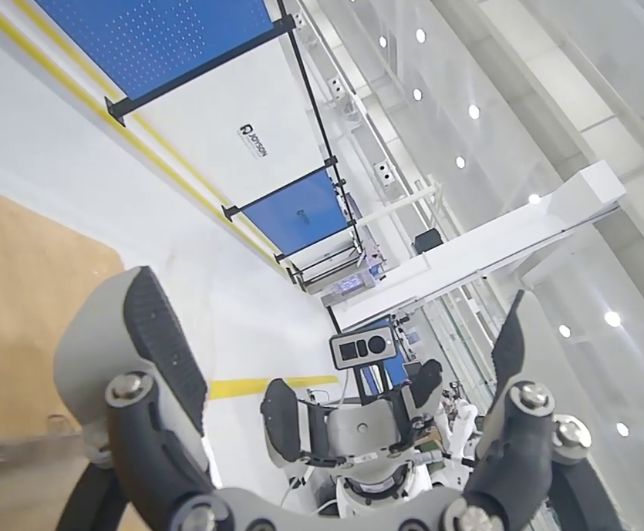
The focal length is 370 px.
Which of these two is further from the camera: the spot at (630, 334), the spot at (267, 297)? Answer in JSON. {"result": "spot at (630, 334)"}
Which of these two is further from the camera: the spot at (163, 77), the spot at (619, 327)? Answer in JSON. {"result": "spot at (619, 327)"}
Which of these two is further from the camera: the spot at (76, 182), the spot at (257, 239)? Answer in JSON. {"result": "spot at (257, 239)"}
